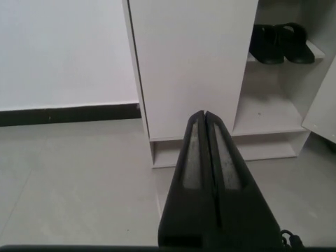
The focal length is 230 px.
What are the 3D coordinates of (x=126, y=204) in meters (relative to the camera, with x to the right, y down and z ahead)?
(-0.133, 0.251, 0.743)

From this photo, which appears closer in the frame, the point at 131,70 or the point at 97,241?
the point at 97,241

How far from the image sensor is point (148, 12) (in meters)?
0.448

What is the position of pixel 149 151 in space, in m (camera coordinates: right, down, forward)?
(-0.058, 0.081, 0.735)

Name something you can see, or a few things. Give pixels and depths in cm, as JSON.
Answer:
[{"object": "floor", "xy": [68, 183], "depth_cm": 80.3}]

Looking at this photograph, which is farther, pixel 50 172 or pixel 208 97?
pixel 50 172

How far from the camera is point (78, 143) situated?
915 mm

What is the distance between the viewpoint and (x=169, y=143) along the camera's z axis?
34.21 inches

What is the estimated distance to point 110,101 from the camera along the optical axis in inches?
37.10

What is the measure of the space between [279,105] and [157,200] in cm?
54.7

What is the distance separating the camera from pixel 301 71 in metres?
0.725

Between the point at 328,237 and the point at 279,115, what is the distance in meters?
0.405

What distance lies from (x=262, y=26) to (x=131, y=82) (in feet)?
1.616

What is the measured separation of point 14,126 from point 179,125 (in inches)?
29.52

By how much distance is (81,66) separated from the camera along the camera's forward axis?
2.745ft

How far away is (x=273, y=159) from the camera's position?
2.718 ft

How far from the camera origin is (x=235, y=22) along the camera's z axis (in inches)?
18.69
